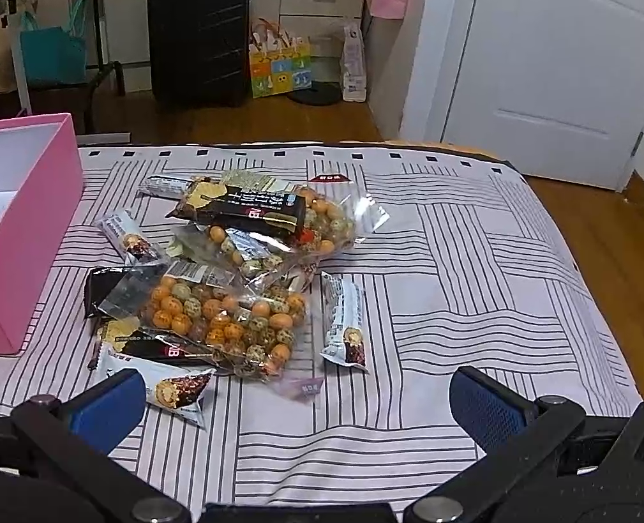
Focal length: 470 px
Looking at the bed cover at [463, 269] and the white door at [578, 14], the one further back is the white door.
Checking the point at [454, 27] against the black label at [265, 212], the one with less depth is the black label at [265, 212].
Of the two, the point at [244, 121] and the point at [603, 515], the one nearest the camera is the point at [603, 515].
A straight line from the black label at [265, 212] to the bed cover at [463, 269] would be 0.22 meters long.
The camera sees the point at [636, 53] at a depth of 1.25 meters.
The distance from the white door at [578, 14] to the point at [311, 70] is 1.11 meters.
